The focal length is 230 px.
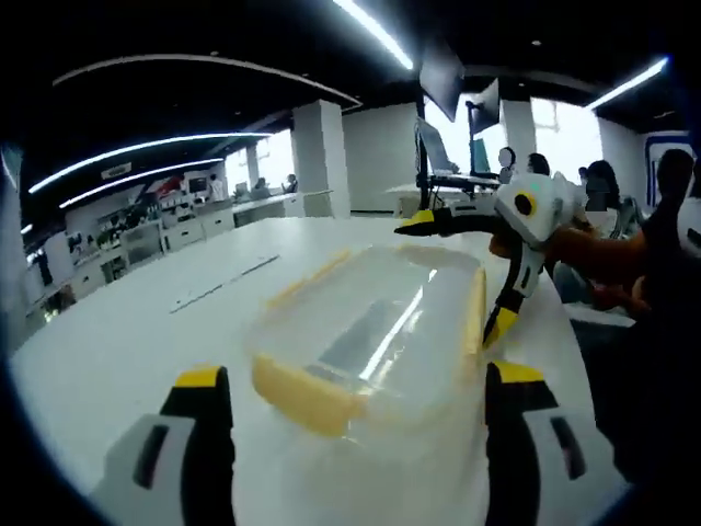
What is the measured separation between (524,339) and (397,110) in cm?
534.0

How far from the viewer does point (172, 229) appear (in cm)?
178.4

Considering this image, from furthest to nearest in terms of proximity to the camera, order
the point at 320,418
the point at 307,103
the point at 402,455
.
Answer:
the point at 307,103, the point at 402,455, the point at 320,418

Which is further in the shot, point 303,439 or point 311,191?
point 311,191

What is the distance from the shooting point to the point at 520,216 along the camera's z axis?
0.19 m

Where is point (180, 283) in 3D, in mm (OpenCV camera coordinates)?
(-416, 53, 431)

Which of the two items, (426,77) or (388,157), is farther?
(388,157)

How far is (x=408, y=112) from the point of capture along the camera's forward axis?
4.16 meters

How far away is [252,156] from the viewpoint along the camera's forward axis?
5.77m

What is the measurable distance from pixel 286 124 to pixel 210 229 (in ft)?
13.89

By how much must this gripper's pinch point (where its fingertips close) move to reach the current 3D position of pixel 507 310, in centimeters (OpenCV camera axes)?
(14.9, -0.3, 5.9)

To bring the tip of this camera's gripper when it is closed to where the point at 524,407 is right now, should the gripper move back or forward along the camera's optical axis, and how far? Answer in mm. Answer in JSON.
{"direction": "back", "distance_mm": 74}

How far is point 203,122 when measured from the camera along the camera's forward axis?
321.6 centimetres

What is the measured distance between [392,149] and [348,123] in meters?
1.29

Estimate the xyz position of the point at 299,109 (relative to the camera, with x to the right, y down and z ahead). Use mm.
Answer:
(-1146, -3118, 3906)

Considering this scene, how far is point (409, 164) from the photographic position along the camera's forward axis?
4559mm

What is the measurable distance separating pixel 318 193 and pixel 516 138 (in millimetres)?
4082

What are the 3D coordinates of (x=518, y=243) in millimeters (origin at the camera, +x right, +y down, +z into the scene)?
(179, -19, 207)

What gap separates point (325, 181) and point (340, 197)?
1.595ft

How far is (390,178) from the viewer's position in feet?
15.85

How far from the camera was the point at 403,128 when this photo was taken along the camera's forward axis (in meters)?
4.34

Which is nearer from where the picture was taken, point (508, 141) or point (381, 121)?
point (508, 141)

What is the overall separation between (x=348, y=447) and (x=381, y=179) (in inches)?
205.04

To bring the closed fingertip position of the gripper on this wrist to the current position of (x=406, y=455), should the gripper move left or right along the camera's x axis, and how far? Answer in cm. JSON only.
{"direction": "right", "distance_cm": 3.7}

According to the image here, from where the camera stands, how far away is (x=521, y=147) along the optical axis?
329.5 cm

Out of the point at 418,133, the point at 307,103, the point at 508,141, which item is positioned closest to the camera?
the point at 418,133

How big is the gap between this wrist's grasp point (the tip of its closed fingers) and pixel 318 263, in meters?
0.36
